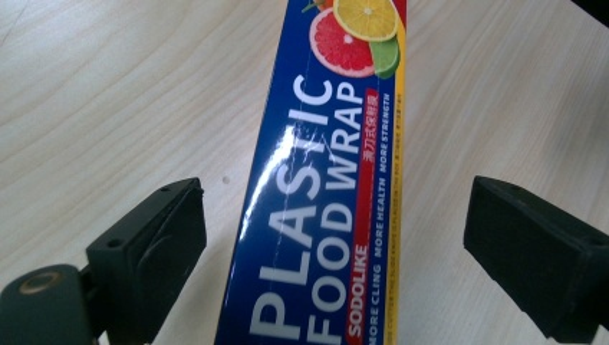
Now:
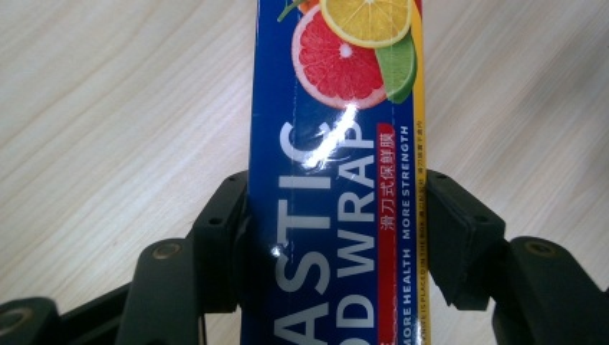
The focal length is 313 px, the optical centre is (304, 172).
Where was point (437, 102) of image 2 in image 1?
[446, 155]
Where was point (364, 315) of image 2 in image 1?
moved
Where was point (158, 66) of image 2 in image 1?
[83, 126]
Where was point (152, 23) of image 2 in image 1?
[82, 76]
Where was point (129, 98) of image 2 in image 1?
[34, 168]
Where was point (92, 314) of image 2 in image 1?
on the gripper
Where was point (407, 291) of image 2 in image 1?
moved
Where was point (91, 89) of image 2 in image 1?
out of view
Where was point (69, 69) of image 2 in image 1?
out of view
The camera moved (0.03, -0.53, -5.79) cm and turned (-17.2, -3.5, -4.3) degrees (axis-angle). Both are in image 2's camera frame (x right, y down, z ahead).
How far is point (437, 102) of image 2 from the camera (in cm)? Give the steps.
In image 1: (446, 155)
Lens distortion: small
Corrected for the turn = (446, 155) rotated by (17.2, 3.5, 4.3) degrees = (484, 67)
Shift in x = 484 − 437 = 47 px
Pixels from centre = 484 − 304 = 180 px
Depth = (focal length × move right − pixels from centre × move ahead) / shift = (313 × 0.03 − 180 × (-5.79)) / 47 = (9.39 − (-1042.2)) / 47 = 1051.59 / 47 = 22.4 cm
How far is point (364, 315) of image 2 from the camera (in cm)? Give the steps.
In image 1: it moved, so can't triangulate
Depth by eye ≈ 8.3 cm
